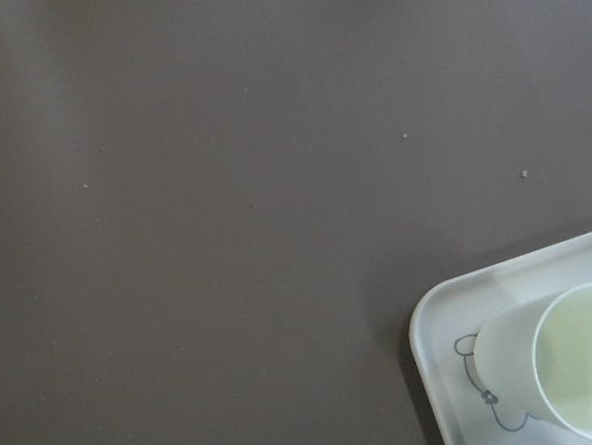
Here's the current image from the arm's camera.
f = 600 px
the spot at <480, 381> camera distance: 15 inches
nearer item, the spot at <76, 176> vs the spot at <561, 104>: the spot at <76, 176>
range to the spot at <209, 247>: 14 inches
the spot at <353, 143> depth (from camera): 15 inches
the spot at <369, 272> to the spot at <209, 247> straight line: 4 inches
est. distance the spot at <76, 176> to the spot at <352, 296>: 7 inches
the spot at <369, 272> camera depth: 15 inches
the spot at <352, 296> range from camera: 14 inches
